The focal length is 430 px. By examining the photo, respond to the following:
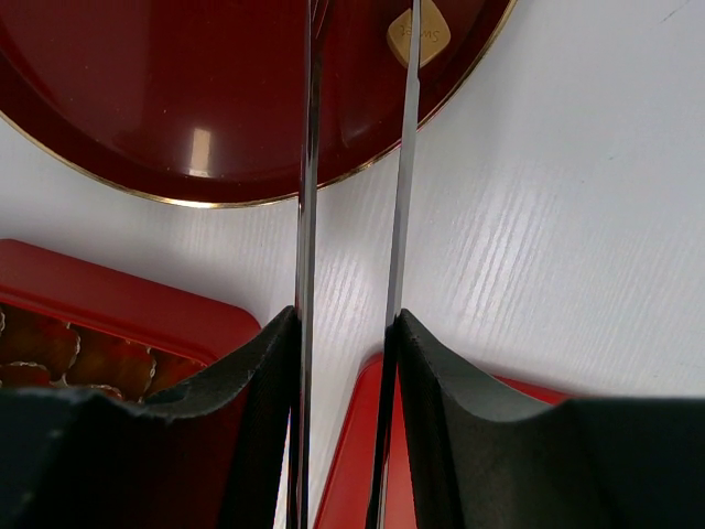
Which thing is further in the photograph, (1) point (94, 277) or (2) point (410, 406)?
(1) point (94, 277)

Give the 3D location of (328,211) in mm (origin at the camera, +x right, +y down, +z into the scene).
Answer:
(-14, -29, 237)

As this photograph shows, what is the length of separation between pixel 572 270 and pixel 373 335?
0.382 ft

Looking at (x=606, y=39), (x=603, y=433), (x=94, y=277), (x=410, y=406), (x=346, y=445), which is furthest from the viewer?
(x=346, y=445)

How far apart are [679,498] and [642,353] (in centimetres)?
26.1

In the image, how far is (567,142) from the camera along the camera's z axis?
0.217 meters

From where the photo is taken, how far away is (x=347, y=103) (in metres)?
0.216

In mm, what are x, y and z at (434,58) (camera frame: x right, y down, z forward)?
(38, -97, 203)

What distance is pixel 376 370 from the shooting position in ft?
0.845

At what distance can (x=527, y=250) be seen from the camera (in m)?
0.234

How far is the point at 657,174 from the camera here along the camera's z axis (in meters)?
0.218

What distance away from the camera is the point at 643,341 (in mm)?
243

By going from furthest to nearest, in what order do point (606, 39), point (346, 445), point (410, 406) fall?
point (346, 445), point (606, 39), point (410, 406)

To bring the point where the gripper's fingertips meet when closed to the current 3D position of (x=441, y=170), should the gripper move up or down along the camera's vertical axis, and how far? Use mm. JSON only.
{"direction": "up", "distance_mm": 67}

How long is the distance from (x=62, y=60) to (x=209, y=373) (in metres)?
0.220

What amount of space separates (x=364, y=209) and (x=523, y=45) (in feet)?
0.366

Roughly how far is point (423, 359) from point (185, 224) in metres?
0.191

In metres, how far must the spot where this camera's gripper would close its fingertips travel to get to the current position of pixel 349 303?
0.102

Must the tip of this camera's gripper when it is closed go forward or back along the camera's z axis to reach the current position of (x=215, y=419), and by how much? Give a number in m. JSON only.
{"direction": "back", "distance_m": 0.090}

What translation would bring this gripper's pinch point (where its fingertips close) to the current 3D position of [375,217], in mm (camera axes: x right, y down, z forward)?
(14, -43, 86)

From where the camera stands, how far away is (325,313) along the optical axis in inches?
10.02

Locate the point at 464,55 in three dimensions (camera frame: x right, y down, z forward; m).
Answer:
(0.050, -0.095, 0.196)

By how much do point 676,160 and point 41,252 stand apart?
0.351m

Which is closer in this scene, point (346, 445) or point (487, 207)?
point (487, 207)

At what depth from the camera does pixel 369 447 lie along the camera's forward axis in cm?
27.4

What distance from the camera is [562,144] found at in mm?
217

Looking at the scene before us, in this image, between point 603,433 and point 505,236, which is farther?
point 505,236
